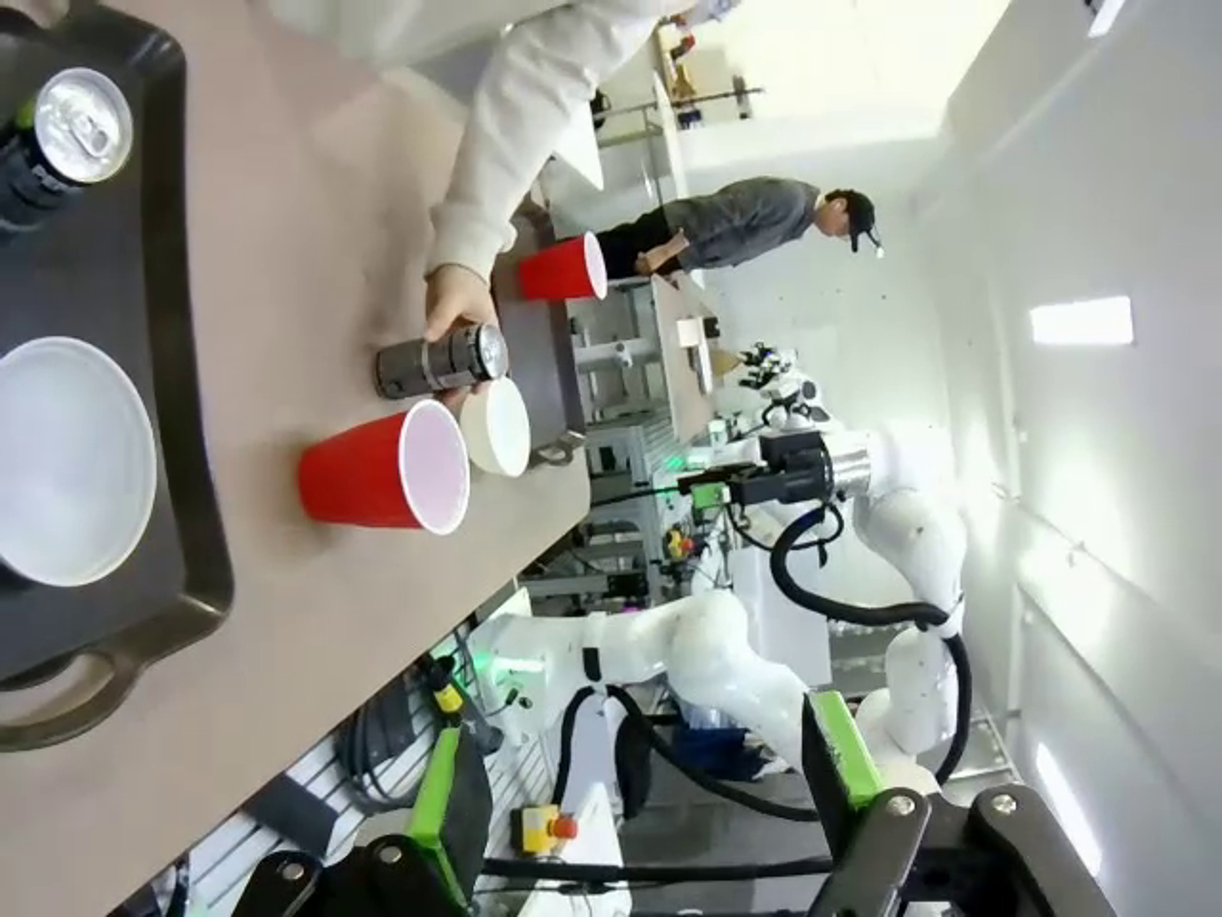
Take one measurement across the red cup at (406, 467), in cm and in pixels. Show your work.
Physical size ≈ 13.4 cm
Opposite edges: (298, 467), (468, 467)
Size in pixels = 468 − 298 = 170 px
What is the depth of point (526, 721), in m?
1.06
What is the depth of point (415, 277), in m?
0.69
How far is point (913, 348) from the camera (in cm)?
478.1
